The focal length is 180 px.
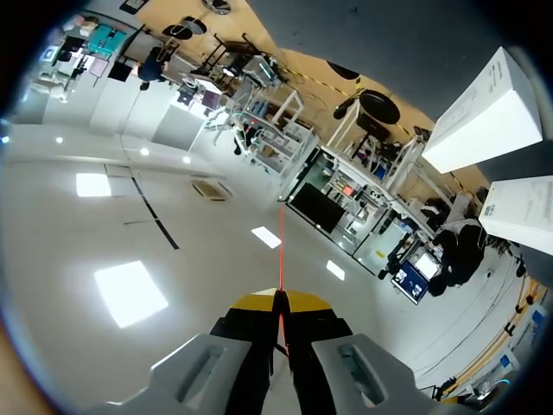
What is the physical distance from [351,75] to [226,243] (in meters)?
2.79

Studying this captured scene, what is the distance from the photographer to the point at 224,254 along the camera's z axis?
2.56 metres

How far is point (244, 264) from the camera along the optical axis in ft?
8.67

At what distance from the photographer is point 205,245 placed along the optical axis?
245.2 centimetres

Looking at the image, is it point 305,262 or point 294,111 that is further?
point 305,262

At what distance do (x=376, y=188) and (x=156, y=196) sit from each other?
3.19m

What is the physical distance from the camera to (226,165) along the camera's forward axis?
5.37 metres

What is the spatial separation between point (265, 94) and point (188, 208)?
109.14 inches

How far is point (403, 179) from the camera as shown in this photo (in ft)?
4.95

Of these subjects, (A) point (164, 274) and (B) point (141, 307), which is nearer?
(B) point (141, 307)

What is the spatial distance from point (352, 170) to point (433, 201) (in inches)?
79.30

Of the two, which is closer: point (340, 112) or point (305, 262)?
point (340, 112)

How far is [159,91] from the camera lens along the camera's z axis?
319.0cm

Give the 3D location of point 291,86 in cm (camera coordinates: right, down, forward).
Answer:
(15.6, -192.3, 231.7)

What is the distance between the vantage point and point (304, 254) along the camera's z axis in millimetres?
4353

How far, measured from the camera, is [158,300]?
4.107 feet

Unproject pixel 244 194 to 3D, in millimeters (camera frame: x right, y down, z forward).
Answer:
(-1065, -511, 5242)

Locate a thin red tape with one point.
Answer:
[281, 251]
